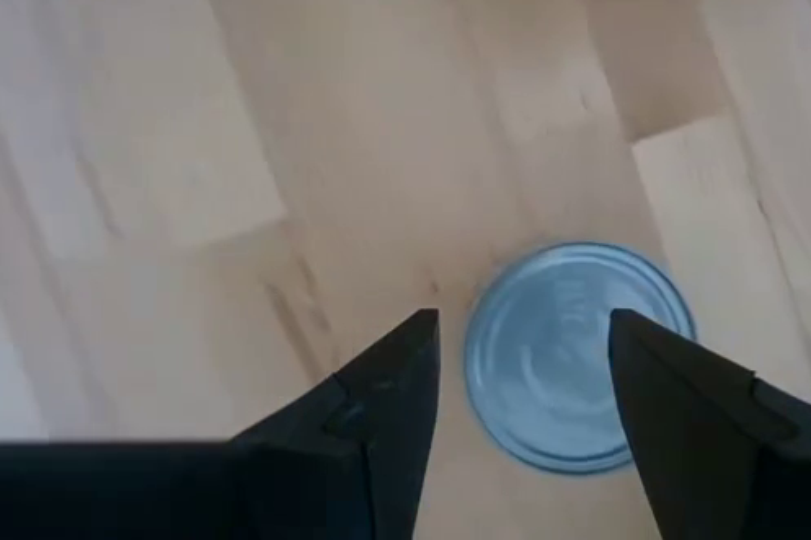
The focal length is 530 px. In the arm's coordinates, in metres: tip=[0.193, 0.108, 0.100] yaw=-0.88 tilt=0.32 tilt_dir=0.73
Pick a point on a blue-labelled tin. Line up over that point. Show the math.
Blue-labelled tin: pixel (539, 325)
Spot straight below the gripper: (510, 284)
Gap right in the image ≈ 0.011 m
Gap up in the image ≈ -0.015 m
Image right, in the arm's axes = (cos(yaw), sin(yaw)) = (cos(-0.88), sin(-0.88)) = (0.637, -0.771)
Image up, in the arm's axes = (-sin(yaw), cos(yaw)) = (0.771, 0.637)
Move = gap right × image right + gap up × image up = 0.011 × (0.637, -0.771) + (-0.015) × (0.771, 0.637) = (-0.005, -0.018) m
Goal = tip + move = (0.193, 0.108) + (-0.005, -0.018) = (0.188, 0.090) m
Distance to move = √((-0.005)² + (-0.018)²) = 0.019 m
Lined up before moving (within 0.02 m)? 0.019 < 0.02, so yes
